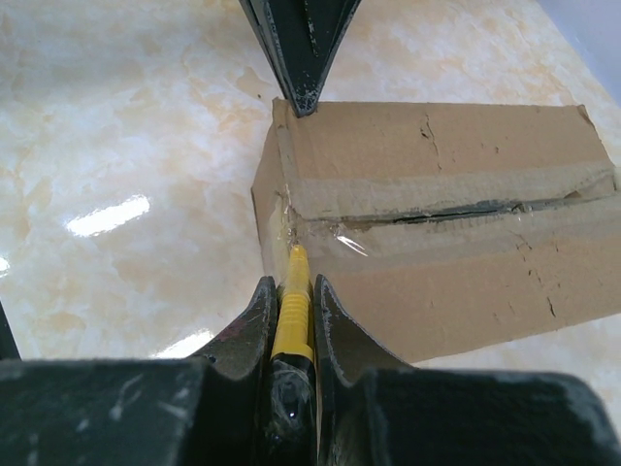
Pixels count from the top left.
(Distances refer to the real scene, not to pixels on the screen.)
Going straight from the spot at (3, 153) to the spot at (404, 68) covers 15.2 inches.
Measured from the camera, the spot at (120, 148) is 12.2 inches away.
The z-distance from the camera to the spot at (9, 174) is 11.1 inches.
Measured from the camera, the spot at (3, 153) is 11.2 inches away.
